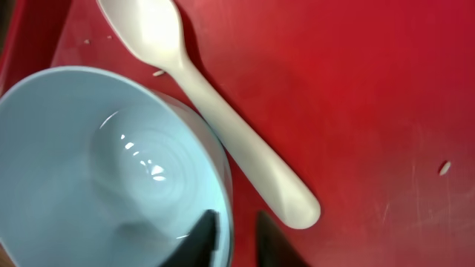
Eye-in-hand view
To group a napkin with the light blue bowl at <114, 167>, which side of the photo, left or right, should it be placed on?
Left
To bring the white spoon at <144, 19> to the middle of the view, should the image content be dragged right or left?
Right
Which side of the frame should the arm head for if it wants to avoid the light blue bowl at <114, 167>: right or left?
Right
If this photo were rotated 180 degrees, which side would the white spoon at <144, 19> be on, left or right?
Right
